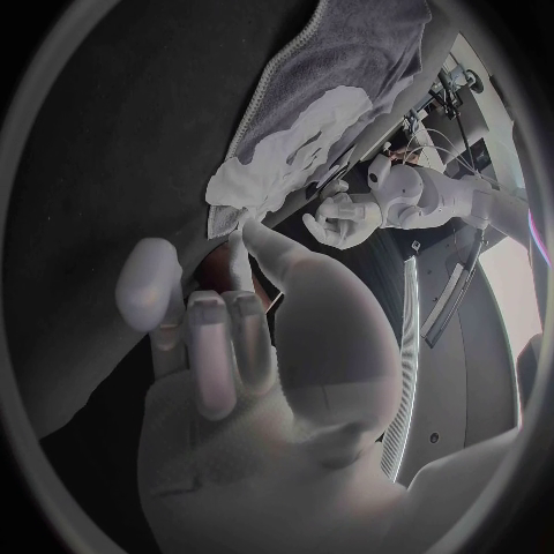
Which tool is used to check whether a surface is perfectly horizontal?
A spirit level
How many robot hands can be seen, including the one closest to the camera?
Two hands
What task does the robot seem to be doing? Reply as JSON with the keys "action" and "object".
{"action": "pinching and picking up", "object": "crumpled white tissue or cloth"}
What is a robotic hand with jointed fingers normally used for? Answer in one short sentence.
It is used to grasp and handle objects.
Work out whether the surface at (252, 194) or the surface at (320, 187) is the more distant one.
The surface at (320, 187) is further.
